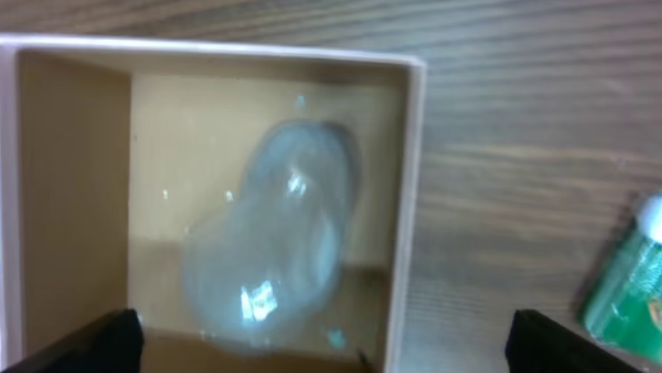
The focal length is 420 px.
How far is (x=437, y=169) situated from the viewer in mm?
261

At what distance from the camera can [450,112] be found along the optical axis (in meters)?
0.256

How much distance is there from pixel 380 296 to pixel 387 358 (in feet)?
0.336

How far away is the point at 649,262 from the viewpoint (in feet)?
0.752

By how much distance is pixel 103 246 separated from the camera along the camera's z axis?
10.27 inches

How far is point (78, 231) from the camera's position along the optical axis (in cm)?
23.6

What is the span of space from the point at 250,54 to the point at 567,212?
0.686 feet

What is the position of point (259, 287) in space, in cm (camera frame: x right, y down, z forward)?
(-4.9, 6.9, 28.3)

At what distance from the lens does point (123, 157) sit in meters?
0.273

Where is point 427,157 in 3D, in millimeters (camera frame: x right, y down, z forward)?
(60, -18, 261)

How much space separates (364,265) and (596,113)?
0.166 meters

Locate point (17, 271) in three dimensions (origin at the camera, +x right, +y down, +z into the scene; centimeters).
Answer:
(-15.1, 4.1, 19.4)

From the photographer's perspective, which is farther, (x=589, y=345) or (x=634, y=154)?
(x=634, y=154)

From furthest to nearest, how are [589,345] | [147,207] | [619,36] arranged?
[147,207]
[619,36]
[589,345]

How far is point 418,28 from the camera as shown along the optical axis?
0.251 m

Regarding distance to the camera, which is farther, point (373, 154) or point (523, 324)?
point (373, 154)

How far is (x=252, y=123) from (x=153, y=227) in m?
0.103

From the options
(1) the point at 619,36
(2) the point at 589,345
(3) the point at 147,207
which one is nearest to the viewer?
(2) the point at 589,345

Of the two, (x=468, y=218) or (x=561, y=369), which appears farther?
(x=468, y=218)

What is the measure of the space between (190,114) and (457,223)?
187mm

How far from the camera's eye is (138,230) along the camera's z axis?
0.945ft

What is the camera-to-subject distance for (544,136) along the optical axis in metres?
0.251

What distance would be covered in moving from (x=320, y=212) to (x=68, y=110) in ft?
0.510
